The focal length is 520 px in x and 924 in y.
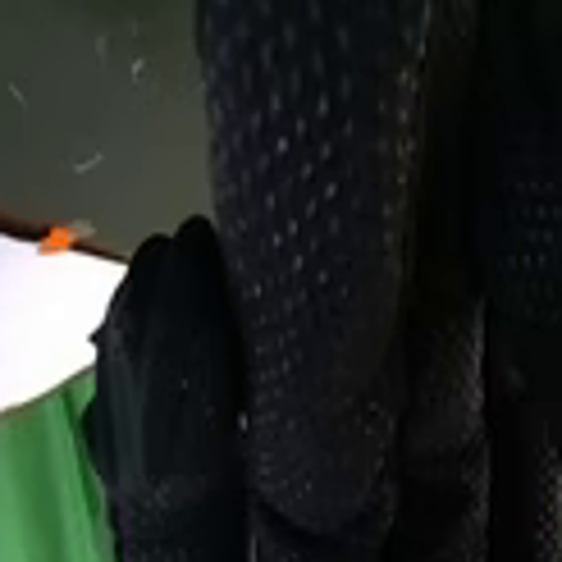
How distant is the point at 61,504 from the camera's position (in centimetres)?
136.2

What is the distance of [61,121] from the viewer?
13.5cm

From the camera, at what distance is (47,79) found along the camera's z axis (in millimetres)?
121

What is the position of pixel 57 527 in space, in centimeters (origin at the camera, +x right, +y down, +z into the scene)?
(-55.0, 34.8, 136.0)

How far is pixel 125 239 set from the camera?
212 mm

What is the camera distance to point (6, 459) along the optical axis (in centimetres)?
136.9

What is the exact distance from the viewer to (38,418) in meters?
1.372

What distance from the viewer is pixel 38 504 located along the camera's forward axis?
1.363 metres

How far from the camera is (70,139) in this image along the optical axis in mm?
143

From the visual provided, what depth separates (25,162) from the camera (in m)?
0.144
